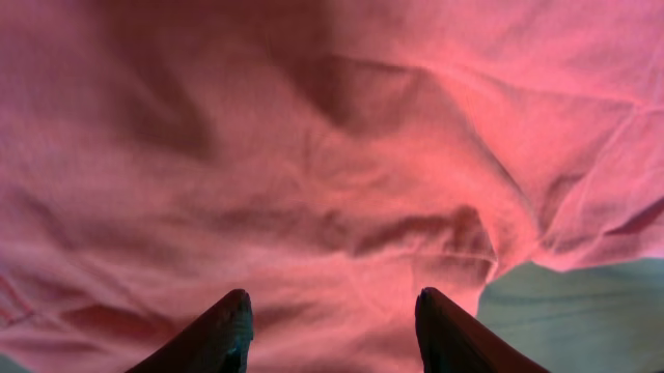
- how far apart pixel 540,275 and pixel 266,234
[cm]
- About 17.1 cm
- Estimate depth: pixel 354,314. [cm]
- About 17.2 cm
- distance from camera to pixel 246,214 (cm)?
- About 13.5 cm
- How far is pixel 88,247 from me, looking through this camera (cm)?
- About 12.3 cm
